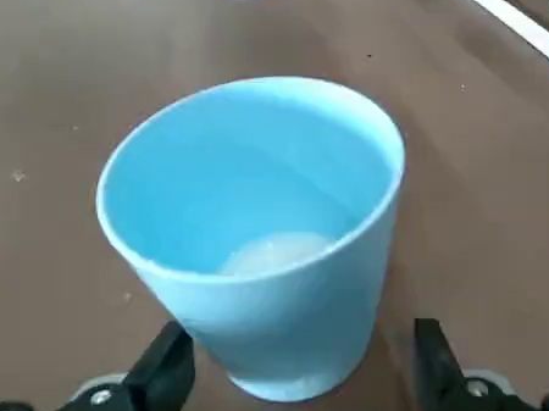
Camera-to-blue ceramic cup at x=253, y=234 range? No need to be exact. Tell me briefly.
Around 0.17 m.

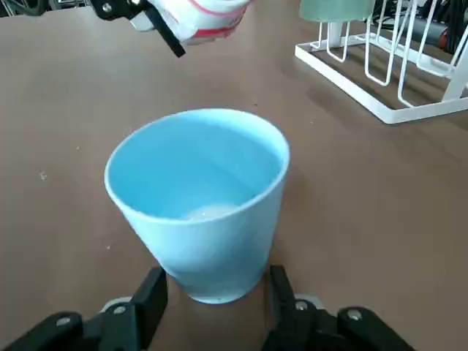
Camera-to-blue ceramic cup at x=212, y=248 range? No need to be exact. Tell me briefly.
Around 0.10 m.

